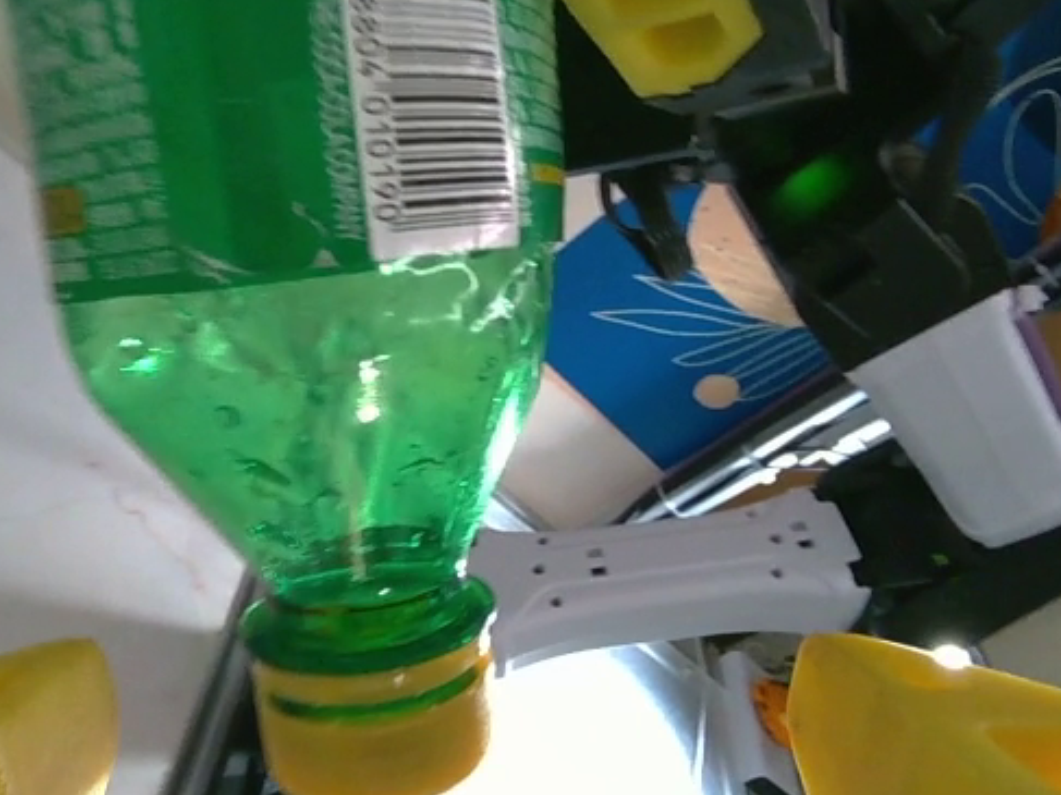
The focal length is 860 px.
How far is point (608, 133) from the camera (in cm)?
14.8
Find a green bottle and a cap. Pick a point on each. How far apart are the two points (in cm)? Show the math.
Green bottle: at (288, 79), depth ≈ 7.3 cm
Cap: at (340, 754), depth ≈ 9.3 cm
Difference across the image ≈ 6.7 cm
Depth difference = 9.3 - 7.3 = 2.0 cm
Total distance = √(difference across the image² + depth difference²) = √(6.7² + 2.0²) = 7.0 cm
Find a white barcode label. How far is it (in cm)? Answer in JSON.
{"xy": [438, 155], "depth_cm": 7.8}
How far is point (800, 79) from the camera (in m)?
0.11
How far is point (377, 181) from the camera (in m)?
0.08
